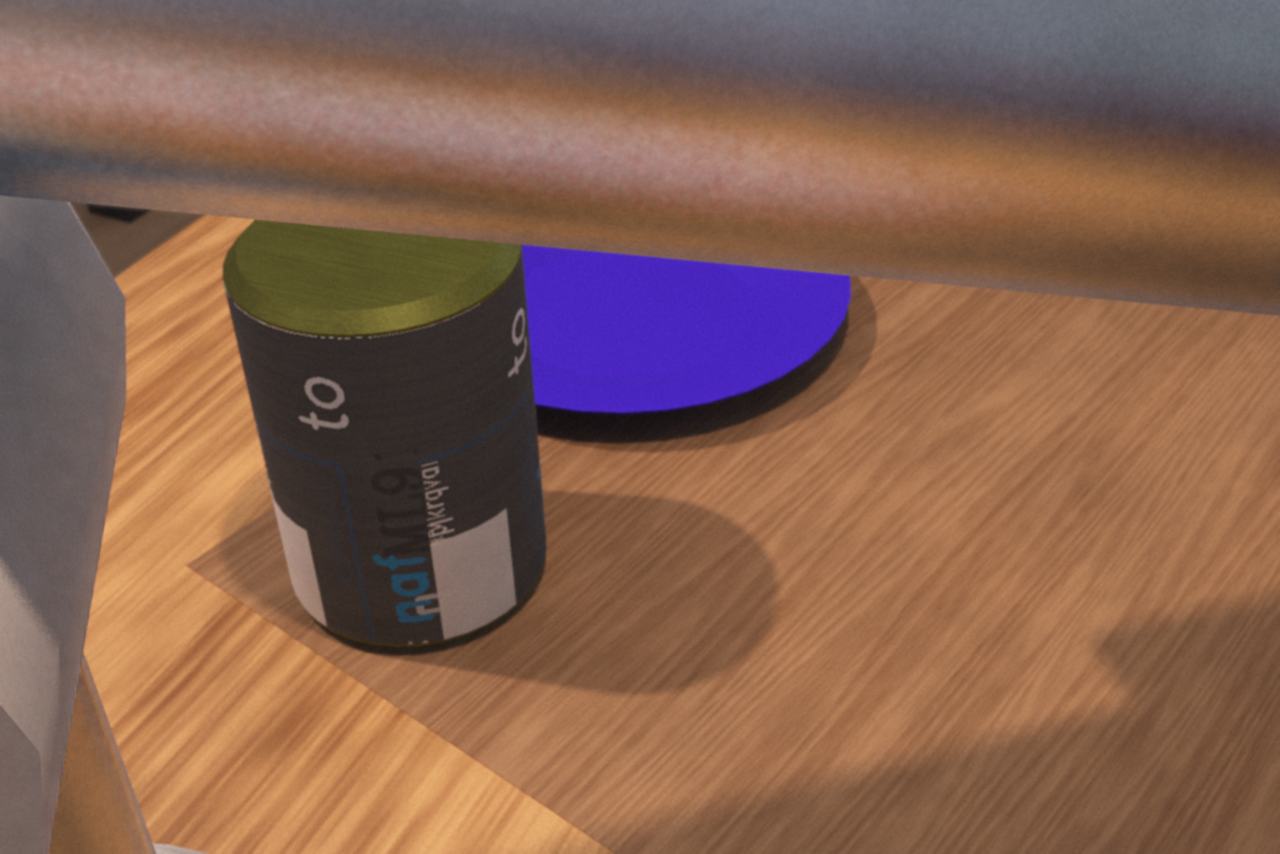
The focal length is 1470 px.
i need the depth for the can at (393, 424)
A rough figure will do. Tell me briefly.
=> The depth of the can at (393, 424) is 14 inches.
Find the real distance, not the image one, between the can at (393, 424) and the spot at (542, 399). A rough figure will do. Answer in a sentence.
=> A straight line from the can at (393, 424) to the spot at (542, 399) would be 5 inches long.
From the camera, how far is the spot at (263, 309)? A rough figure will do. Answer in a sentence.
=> Looking through the camera, the spot at (263, 309) is about 14 inches away.
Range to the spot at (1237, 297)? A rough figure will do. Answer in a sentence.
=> Relative to the camera, the spot at (1237, 297) sits at a depth of 9 inches.
